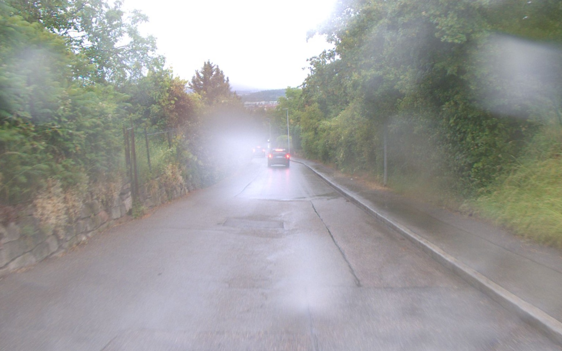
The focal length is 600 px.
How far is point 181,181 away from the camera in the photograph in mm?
18999

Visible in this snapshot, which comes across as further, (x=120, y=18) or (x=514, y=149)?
(x=120, y=18)

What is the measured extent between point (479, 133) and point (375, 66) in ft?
24.3

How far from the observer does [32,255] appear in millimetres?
7539

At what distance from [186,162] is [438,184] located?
874 centimetres

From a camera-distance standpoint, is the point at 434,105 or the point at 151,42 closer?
the point at 434,105

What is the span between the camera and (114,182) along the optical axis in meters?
11.8

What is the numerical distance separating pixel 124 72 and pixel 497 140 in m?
12.6

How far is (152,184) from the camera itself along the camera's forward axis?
50.5ft

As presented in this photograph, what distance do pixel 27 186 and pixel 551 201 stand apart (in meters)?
7.32

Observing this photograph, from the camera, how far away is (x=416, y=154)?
65.1 ft

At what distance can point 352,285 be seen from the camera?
6.80 m

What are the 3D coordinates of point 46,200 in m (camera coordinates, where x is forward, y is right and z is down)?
(8.34, -3.19, 0.32)

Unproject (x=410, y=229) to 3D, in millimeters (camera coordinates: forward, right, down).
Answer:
(10737, 2326, 919)

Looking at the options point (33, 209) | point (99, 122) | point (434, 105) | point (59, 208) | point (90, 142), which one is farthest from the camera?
point (434, 105)

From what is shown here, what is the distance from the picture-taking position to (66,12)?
60.3 ft

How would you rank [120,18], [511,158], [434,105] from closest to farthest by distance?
1. [511,158]
2. [434,105]
3. [120,18]

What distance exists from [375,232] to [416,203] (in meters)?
3.80

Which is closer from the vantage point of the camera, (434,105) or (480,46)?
(480,46)

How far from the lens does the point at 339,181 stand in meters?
25.0

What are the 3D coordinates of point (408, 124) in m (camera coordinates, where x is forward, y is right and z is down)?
(18.56, 3.97, -1.52)

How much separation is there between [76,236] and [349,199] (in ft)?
33.8

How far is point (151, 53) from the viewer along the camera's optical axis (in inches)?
824
